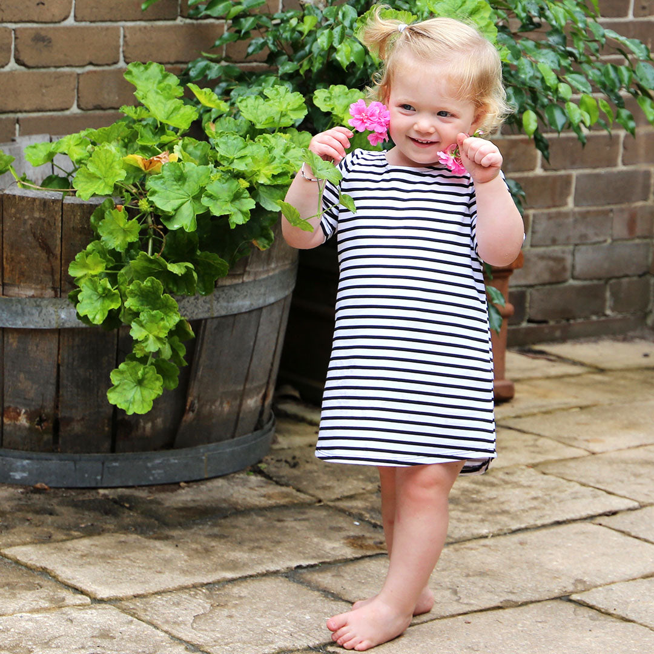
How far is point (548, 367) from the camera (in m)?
8.409
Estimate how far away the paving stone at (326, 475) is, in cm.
575.5
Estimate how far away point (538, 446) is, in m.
6.312
